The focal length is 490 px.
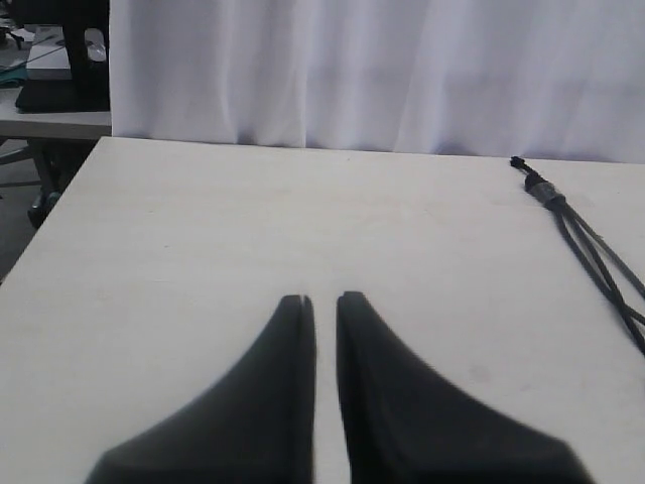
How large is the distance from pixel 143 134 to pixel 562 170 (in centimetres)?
57.5

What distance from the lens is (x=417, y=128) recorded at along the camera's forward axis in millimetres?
684

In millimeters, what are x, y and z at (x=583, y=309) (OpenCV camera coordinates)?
(243, 83, 464)

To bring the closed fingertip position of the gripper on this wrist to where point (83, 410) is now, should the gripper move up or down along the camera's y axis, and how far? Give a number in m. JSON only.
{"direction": "down", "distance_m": 0.097}

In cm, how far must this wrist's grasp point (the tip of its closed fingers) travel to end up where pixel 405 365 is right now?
4.1

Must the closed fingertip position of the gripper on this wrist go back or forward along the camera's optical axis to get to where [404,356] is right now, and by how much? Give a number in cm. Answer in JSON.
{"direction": "back", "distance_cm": 3.4}

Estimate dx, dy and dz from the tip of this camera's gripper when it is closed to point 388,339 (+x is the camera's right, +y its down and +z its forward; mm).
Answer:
(11, -10, -28)

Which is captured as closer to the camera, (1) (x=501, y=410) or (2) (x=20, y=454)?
(2) (x=20, y=454)

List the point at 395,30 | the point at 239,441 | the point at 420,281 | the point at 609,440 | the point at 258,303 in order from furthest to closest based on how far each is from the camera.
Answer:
the point at 395,30
the point at 420,281
the point at 258,303
the point at 609,440
the point at 239,441

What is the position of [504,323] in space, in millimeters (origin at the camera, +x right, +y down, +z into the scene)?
(162, 91, 440)

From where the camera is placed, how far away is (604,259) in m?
0.530

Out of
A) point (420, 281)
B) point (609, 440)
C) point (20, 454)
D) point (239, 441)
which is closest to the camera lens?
point (239, 441)

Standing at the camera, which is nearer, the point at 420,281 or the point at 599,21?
the point at 420,281

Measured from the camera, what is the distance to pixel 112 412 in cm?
33.7

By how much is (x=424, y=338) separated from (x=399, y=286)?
2.51 inches

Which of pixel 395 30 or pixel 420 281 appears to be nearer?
pixel 420 281

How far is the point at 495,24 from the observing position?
0.611m

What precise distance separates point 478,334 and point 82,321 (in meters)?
0.327

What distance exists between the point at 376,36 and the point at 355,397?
587 millimetres

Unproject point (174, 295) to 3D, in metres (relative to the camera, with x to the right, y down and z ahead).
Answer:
(-0.127, 0.067, 0.433)

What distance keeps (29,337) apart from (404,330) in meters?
0.297

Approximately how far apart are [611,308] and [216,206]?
0.409m

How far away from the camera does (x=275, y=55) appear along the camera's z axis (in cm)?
60.6

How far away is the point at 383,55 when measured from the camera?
623 millimetres

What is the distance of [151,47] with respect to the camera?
592mm

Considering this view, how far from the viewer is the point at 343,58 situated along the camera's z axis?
2.045ft

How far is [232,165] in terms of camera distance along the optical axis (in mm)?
629
